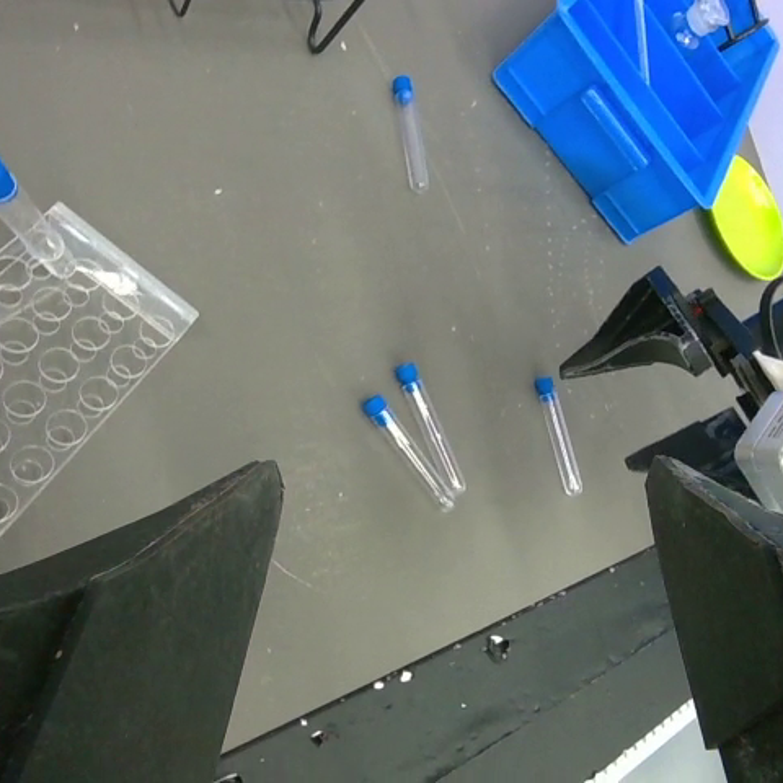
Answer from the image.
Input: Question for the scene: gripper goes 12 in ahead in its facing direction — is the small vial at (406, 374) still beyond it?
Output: No
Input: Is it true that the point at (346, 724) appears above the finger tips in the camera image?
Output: No
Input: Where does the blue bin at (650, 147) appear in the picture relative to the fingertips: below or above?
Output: Above
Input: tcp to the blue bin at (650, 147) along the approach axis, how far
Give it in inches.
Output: 15.3 in
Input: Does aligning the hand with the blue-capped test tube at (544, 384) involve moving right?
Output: Yes
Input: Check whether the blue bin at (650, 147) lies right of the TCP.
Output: Yes
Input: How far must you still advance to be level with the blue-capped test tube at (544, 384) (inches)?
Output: 8.8 in
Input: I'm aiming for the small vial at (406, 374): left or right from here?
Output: Left
